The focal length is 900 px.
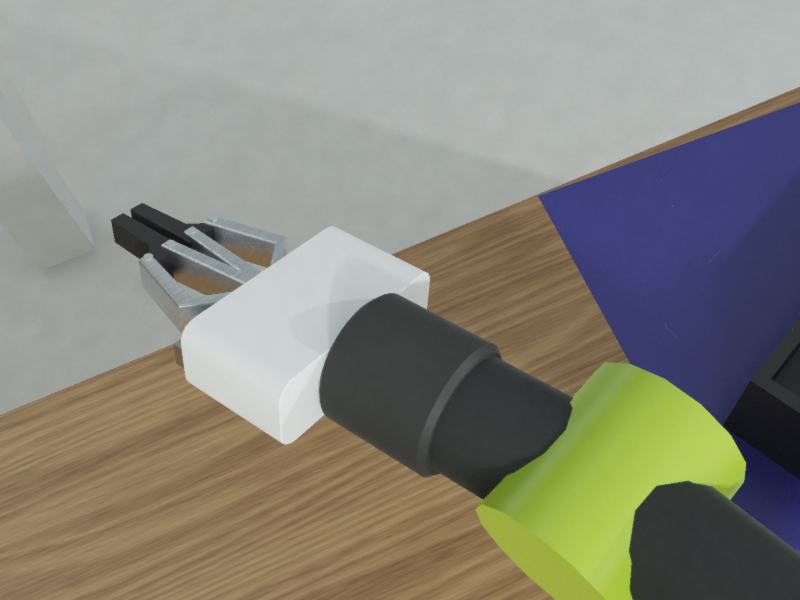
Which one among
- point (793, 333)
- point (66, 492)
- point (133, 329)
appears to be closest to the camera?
point (793, 333)

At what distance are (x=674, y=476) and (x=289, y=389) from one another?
0.158m

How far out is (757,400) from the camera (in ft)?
1.778

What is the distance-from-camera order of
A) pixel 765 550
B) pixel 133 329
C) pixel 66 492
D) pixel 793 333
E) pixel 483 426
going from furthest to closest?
pixel 133 329 > pixel 66 492 > pixel 793 333 > pixel 483 426 > pixel 765 550

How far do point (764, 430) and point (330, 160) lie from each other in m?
1.423

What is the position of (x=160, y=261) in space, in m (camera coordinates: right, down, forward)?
(-0.121, -0.020, 0.455)

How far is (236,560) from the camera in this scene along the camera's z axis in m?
0.584

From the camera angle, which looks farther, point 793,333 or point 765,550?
point 793,333

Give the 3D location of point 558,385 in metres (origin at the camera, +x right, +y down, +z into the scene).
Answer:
(0.110, 0.059, 0.622)

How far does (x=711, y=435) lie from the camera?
34.2cm

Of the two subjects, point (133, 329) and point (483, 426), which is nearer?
point (483, 426)

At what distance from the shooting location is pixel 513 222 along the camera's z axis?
69.0 cm

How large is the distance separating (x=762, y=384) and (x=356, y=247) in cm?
26.0

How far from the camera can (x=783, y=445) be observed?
21.98 inches

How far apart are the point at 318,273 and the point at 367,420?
3.34 inches

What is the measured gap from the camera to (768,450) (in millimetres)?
576

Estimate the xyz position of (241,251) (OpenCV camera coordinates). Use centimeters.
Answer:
(-8.5, -2.6, 48.1)

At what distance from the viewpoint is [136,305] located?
1754mm

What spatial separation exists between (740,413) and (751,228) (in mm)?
166

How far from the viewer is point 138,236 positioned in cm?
46.8

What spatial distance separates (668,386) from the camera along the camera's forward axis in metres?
0.348

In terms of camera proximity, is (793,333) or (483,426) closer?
(483,426)

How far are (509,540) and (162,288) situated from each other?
20.3 centimetres
